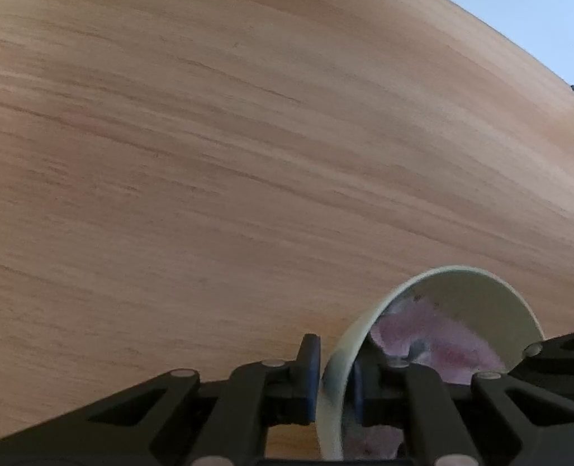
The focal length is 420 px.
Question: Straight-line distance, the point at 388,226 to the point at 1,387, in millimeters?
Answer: 211 millimeters

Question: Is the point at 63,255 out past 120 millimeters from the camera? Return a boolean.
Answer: true

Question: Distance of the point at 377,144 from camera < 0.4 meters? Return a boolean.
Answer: true

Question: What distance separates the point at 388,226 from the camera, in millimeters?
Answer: 227 millimeters

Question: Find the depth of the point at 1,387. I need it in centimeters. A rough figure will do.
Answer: 14 centimeters

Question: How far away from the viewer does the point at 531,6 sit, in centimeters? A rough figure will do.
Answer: 30 centimeters

